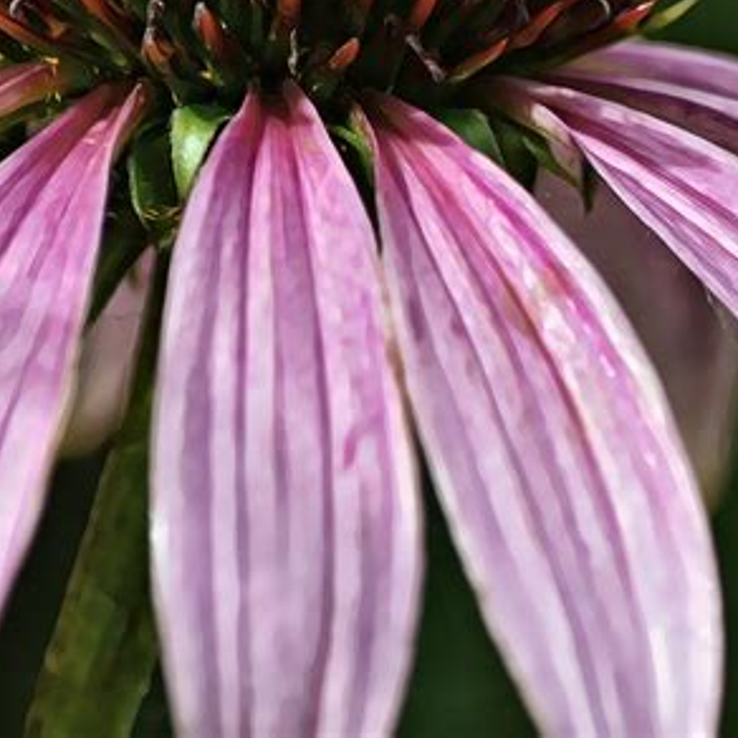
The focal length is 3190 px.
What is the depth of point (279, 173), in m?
0.12
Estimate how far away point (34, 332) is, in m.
0.11
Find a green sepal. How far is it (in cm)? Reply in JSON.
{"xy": [155, 183], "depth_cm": 11.9}
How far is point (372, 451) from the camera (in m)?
0.10
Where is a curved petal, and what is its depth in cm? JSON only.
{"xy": [665, 322], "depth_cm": 15.0}
